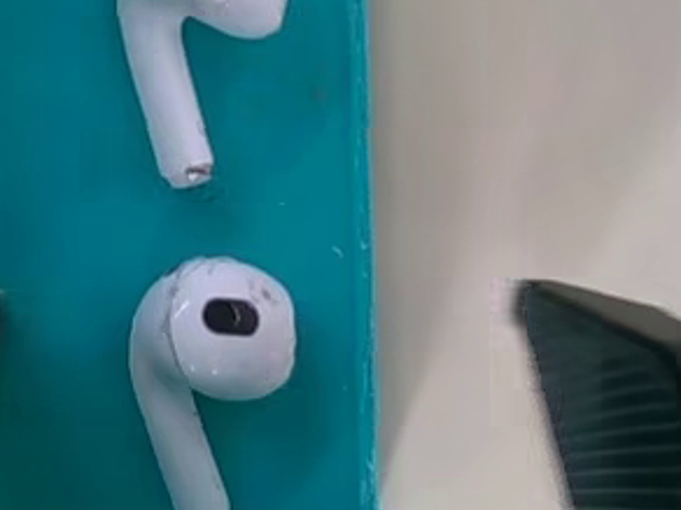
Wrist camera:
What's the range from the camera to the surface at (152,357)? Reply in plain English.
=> The z-distance from the camera to the surface at (152,357) is 0.104m.
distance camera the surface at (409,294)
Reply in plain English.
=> From the viewpoint of this photo, the surface at (409,294) is 0.121m away.
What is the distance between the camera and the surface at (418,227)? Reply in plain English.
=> The distance between the lens and the surface at (418,227) is 0.121m.
